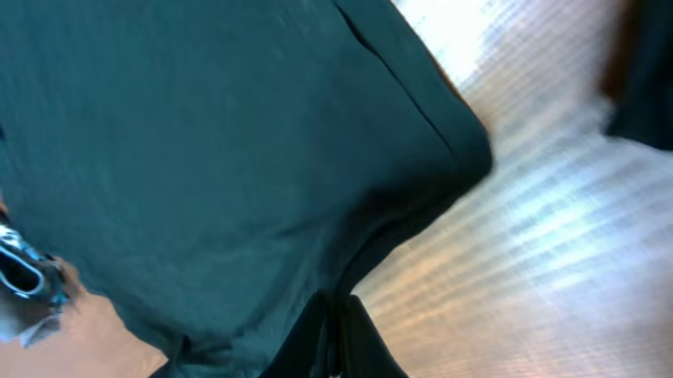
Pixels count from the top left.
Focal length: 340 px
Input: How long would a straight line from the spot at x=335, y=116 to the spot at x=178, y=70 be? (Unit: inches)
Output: roughly 4.0 inches
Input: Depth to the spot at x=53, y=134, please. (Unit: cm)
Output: roughly 30.7 centimeters
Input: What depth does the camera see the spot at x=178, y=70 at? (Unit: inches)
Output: roughly 7.6 inches
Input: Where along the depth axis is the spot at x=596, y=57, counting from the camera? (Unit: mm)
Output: roughly 108 millimeters
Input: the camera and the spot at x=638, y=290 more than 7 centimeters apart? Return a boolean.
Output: true
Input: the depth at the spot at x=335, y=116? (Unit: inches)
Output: roughly 6.4 inches
